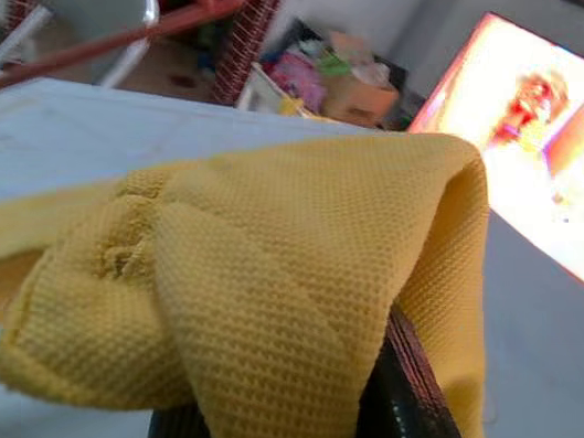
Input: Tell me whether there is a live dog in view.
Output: No, there is no live dog in view.
Input: From this vantage point, how far off is the point at (137, 242) in cm?
Output: Looks like 6.5 centimeters.
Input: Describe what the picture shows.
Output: A yellow textured cloth is bunched up close to the camera over a pale flat surface, with a bright screen-like panel at the upper right and a cardboard box among clutter in the background.
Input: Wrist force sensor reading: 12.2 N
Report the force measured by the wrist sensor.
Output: 12.2 N
Input: which is nearer, the spot at (247, 278) or the point at (437, 135)
Output: The spot at (247, 278) is closer.
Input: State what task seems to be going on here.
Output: A gripper seems to be picking up or handling a piece of cloth, perhaps to fold or move it.
Input: In this photo, does the point at (150, 290) lie less than 4 centimeters from the point the shot was taken from?
Output: No
Input: What is the direct line distance between the point at (109, 263) and the spot at (247, 278) in cm?
Output: The distance is about 2.1 centimeters.
